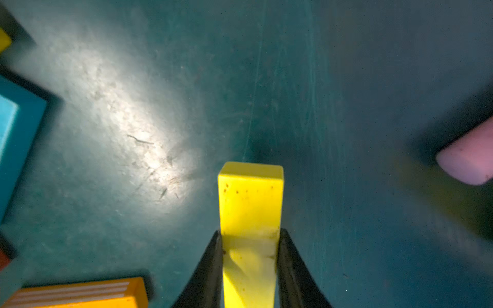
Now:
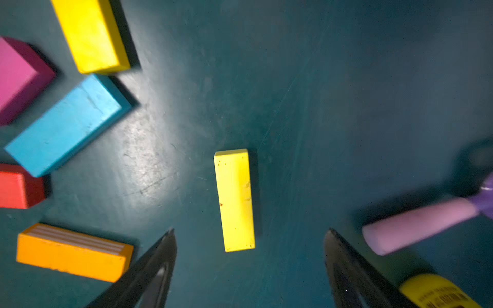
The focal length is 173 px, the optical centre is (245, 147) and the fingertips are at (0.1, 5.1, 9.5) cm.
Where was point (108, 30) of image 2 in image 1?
out of view
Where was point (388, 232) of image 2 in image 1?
[483, 148]
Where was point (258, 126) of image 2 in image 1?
[241, 61]
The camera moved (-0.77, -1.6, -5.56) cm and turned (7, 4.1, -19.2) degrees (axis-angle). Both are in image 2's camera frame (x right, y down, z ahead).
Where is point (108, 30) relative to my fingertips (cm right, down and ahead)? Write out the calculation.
Same point in image 1: out of view, so can't triangulate
Estimated depth ≈ 12.6 cm
Right of the camera ≈ -10.0 cm
Down from the camera ≈ -8.0 cm
Offset = (right, down, depth) − fingertips = (-10.0, -8.0, 12.6) − (0.1, 5.1, 9.5) = (-10.1, -13.1, 3.1) cm
Would closing now pinch that exact spot? no
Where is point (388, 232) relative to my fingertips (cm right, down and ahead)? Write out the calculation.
Same point in image 1: (483, 148)
Lens distortion: small
With the camera's turn undone = (483, 148) rotated by (-7, -4.1, 19.2) degrees = (442, 240)
Shift in x = 442 − 388 = 54 px
Pixels from centre = 442 − 245 = 197 px
Depth = (focal length × move right − pixels from centre × move ahead) ÷ shift = (173 × (-0.77) − 197 × (-5.56)) ÷ 54 = (-133.21 − (-1095.32)) ÷ 54 = 962.11 ÷ 54 = 17.8 cm
Right of the camera ≈ 14.7 cm
Down from the camera ≈ 8.2 cm
Offset = (right, down, depth) − fingertips = (14.7, 8.2, 17.8) − (0.1, 5.1, 9.5) = (14.6, 3.1, 8.3) cm
Would closing now pinch that exact spot? no
